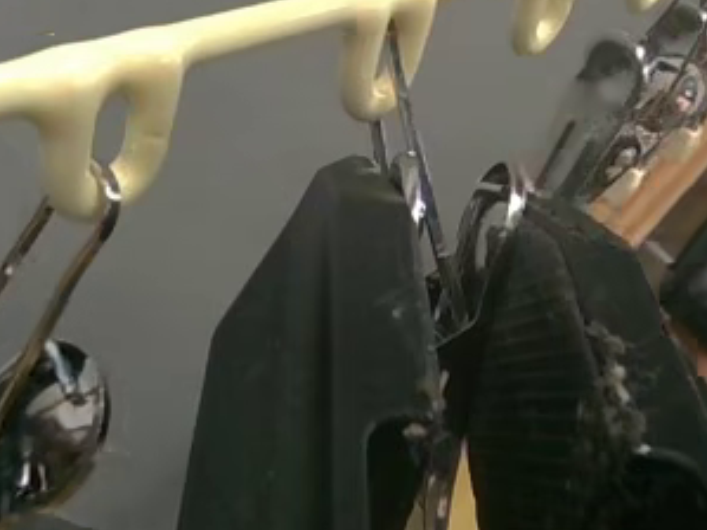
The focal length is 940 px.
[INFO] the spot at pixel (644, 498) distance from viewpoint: 66 mm
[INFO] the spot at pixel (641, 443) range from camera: 65 mm
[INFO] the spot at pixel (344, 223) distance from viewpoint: 81 mm
